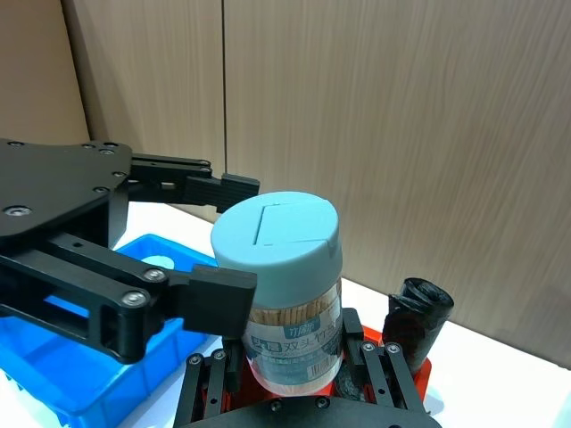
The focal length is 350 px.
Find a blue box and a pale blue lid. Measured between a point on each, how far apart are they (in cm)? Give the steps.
Blue box: pixel (105, 392), depth: about 31.3 cm
Pale blue lid: pixel (280, 235), depth: about 11.5 cm
Difference across the image: about 22.1 cm
Depth difference = 31.3 - 11.5 = 19.8 cm
Distance = sqrt(difference across the image^2 + depth difference^2) = sqrt(22.1^2 + 19.8^2) = 29.7 cm
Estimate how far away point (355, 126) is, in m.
0.487
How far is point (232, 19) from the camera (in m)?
0.523
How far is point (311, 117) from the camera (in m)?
0.516
